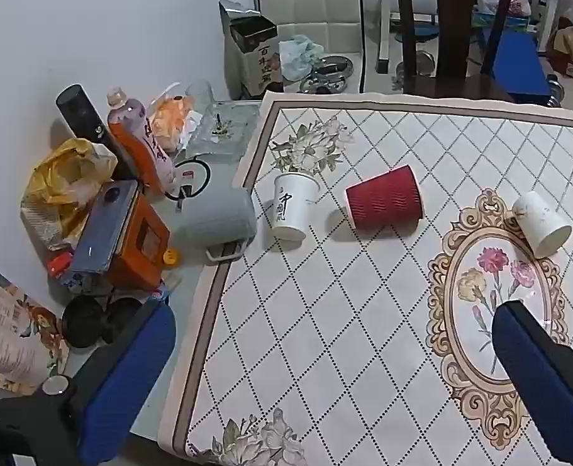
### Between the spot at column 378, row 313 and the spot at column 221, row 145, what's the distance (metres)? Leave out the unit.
0.445

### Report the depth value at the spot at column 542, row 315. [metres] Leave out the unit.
0.460

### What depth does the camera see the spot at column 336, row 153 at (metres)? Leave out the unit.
0.690

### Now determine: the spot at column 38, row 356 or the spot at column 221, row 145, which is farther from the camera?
spot at column 221, row 145

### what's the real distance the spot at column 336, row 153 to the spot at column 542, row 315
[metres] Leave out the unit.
0.449

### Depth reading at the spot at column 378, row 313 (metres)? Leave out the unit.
0.520

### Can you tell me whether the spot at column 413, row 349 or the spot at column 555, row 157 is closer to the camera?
spot at column 413, row 349

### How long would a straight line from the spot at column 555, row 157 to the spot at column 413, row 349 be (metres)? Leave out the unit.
0.466

